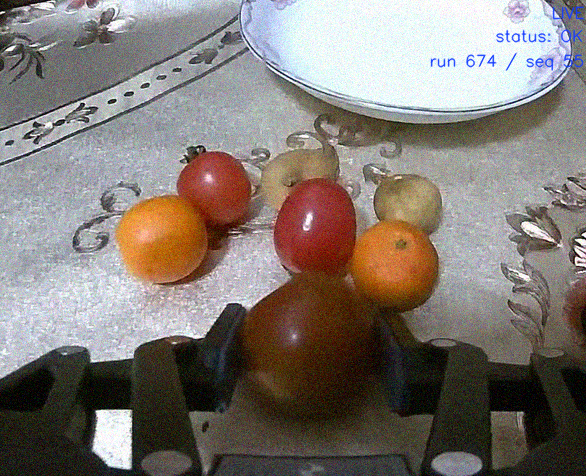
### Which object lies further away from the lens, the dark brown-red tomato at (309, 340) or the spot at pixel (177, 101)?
spot at pixel (177, 101)

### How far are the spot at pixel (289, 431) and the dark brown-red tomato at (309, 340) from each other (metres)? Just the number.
0.044

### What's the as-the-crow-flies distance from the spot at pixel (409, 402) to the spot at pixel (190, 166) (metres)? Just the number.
0.126

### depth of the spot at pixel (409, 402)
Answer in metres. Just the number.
0.103

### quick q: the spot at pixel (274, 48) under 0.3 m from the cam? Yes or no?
yes

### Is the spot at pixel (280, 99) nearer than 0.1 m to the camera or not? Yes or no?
no

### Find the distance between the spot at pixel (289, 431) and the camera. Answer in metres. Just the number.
0.150

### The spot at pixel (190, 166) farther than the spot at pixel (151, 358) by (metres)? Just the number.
0.093

